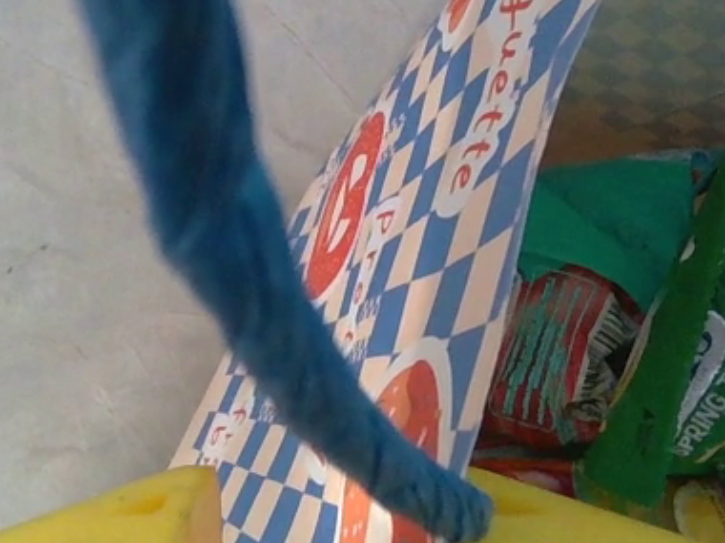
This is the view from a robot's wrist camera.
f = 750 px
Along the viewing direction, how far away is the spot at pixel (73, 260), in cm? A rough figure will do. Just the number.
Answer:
31
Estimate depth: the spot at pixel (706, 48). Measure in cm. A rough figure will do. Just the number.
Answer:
23
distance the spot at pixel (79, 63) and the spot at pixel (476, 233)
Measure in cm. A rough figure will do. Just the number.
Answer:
27
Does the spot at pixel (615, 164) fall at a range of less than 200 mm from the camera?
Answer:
No
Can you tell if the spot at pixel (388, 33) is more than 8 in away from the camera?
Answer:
Yes
